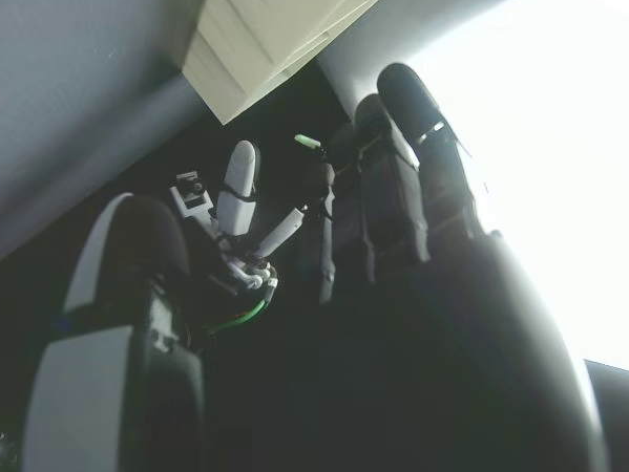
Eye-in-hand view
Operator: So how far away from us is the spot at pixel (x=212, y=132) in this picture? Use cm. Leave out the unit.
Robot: 86.1
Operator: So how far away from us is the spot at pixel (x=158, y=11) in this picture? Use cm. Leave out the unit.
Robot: 23.3
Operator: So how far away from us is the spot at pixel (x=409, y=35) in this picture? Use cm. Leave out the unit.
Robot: 47.5
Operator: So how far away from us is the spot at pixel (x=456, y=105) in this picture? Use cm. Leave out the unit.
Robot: 50.4
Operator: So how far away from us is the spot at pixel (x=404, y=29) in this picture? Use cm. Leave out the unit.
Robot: 47.4
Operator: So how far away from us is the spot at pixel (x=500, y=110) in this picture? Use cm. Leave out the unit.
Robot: 46.7
